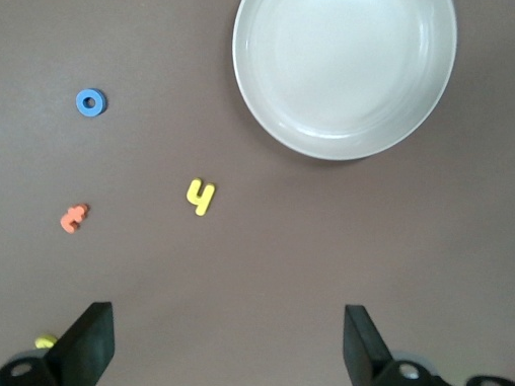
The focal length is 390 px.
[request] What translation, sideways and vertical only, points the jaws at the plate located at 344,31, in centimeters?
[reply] Right by 9.2 cm, up by 16.3 cm.
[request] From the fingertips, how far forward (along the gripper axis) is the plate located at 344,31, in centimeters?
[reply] 21.4 cm.
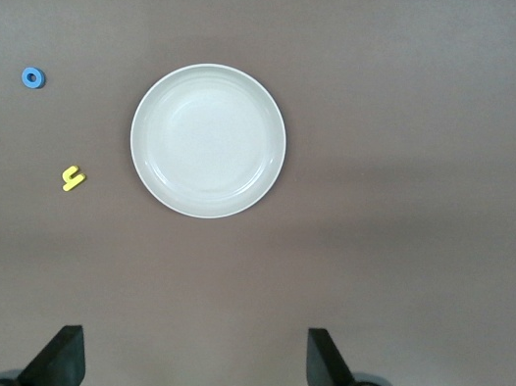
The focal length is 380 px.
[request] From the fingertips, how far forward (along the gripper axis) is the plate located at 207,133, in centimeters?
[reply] 35.2 cm.
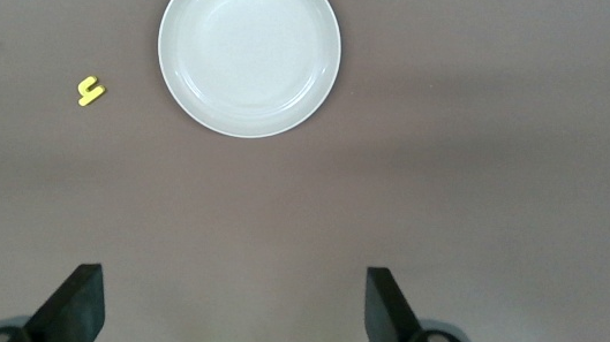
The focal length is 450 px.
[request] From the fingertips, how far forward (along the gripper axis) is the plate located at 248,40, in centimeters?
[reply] 35.2 cm.
